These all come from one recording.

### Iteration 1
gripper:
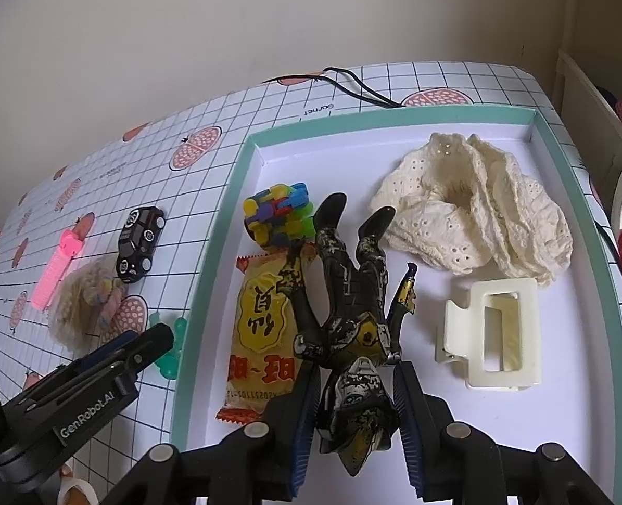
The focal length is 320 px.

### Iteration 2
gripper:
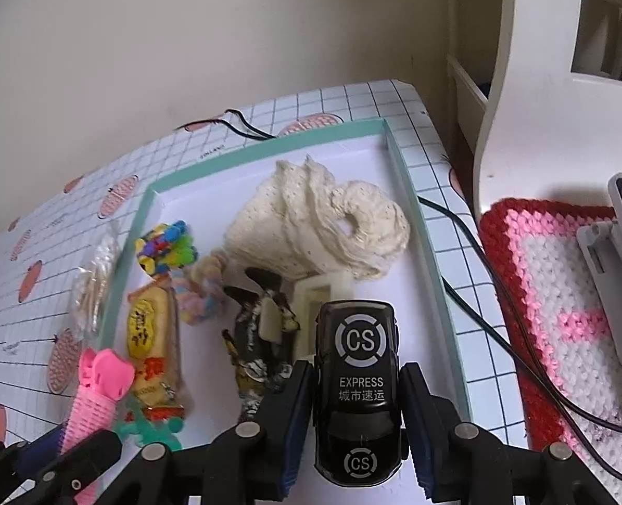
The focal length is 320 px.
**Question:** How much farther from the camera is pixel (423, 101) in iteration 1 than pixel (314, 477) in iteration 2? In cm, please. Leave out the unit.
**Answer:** 13.7

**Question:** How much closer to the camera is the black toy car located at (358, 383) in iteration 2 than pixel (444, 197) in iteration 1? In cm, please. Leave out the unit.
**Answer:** 8.7

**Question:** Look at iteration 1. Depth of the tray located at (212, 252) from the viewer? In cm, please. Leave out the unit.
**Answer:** 20.6

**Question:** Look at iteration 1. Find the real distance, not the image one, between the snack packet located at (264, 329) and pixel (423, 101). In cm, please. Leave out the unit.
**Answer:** 25.9

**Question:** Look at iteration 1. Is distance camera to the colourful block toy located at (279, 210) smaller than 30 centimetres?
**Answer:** Yep

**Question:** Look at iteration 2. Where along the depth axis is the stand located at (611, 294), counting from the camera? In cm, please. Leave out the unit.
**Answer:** 15.0

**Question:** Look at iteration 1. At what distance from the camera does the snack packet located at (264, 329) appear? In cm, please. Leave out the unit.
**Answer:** 16.1

